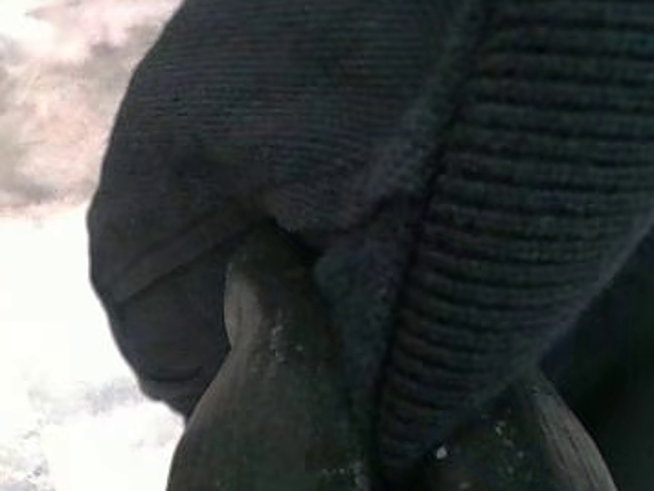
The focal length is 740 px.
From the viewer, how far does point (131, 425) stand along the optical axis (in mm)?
711

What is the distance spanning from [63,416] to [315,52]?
0.70 metres

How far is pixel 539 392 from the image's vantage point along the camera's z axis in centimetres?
6.3

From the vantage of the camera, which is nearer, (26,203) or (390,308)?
(390,308)

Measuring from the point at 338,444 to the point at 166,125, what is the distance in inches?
2.49

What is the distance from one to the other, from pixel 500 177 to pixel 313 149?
0.100 ft

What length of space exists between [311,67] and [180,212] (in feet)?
0.13

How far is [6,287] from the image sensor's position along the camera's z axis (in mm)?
753

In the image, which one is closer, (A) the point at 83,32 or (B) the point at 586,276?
(B) the point at 586,276

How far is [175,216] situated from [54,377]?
0.67m

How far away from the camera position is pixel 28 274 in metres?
0.76

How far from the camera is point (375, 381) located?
61 millimetres

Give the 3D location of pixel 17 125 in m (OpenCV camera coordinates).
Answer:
(-0.348, -0.134, 0.816)

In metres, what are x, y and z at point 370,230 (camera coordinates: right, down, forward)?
(0.004, -0.001, 0.064)

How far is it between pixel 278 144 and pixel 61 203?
2.464 feet

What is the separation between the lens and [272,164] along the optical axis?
9.0 centimetres

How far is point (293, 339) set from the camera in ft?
0.21

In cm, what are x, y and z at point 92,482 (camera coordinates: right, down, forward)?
(-22.4, 22.6, 69.7)

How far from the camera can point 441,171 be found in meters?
0.06

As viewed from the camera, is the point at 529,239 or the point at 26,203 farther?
the point at 26,203

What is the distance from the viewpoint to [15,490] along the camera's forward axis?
0.69 m
